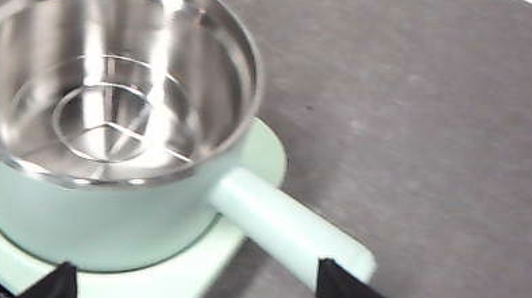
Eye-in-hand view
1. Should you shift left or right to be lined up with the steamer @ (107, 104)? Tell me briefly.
Should be left.
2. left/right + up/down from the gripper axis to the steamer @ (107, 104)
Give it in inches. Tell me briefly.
You'd move 2.0 inches to the left and 1.4 inches down.
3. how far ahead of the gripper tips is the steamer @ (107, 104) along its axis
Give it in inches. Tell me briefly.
It's 8.7 inches.
